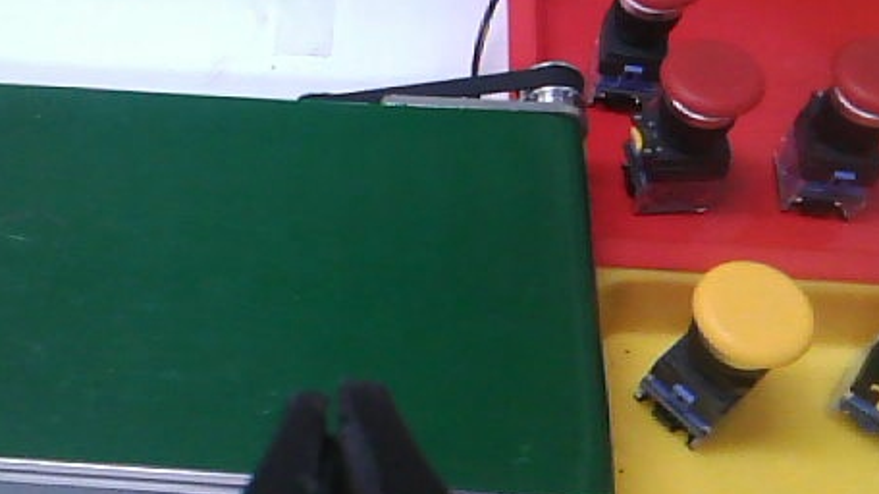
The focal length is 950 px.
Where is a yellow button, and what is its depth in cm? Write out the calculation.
Pixel: (750, 311)
Edge pixels: (694, 315), (812, 315)
Size in the image = 812 - 694 = 118 px
True size: about 3.7 cm
Distance from the camera = focal length * true size / size in the image = 950 * 3.7 / 118 = 29.8 cm
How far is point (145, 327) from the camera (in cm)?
31.8
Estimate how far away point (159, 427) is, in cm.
29.9
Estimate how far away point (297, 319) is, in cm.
31.9
